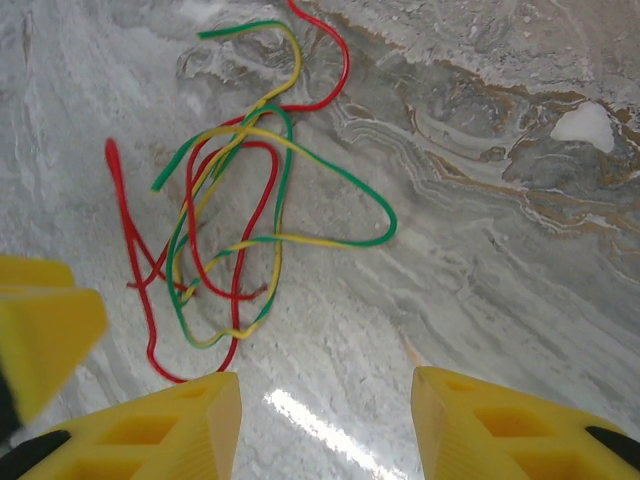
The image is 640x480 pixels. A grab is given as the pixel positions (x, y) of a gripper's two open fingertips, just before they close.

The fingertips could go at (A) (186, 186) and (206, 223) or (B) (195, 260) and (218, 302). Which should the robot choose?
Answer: B

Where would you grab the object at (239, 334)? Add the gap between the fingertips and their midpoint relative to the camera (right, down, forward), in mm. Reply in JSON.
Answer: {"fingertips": [[158, 297], [233, 319]], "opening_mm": 53, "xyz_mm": [-67, 35, 205]}

